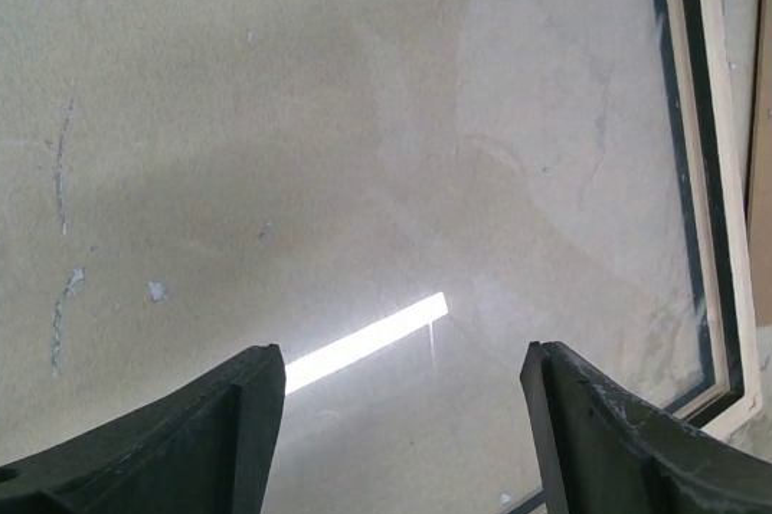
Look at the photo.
> How far must you still advance to be level with the pane at column 221, row 127?
7.1 cm
> Check whether the pane at column 221, row 127 lies right of the TCP. Write 1 for yes and 0 for no.
0
